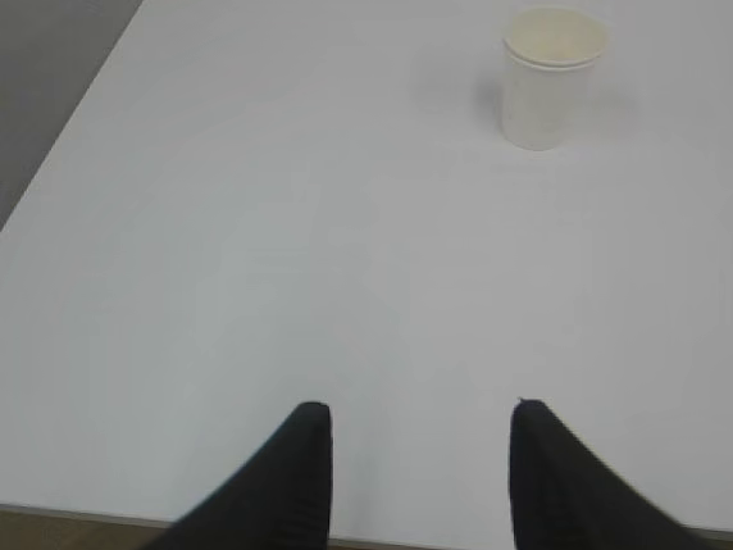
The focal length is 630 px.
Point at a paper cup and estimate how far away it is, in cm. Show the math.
Pixel: (554, 46)
Opposite edges: (505, 60), (583, 94)
Span in pixels = sqrt((583 - 505)^2 + (94 - 60)^2) = 85 px
Physical span: about 6.2 cm
Depth = focal length * physical span / span in pixels = 630 * 6.2 / 85 = 46.0 cm
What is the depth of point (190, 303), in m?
0.401
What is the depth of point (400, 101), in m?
0.519
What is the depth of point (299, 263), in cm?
42.1
